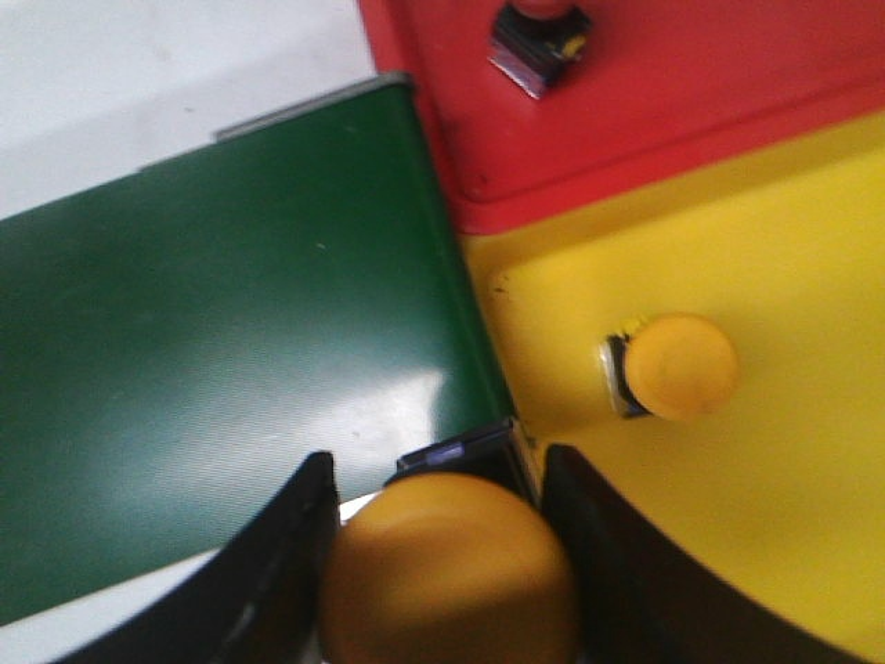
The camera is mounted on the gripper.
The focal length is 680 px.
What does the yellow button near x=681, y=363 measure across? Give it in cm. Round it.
4 centimetres
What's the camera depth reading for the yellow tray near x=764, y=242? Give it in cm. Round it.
31 centimetres
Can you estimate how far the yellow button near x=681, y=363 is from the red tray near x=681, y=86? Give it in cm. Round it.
16 centimetres
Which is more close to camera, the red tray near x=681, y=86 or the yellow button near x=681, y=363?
The yellow button
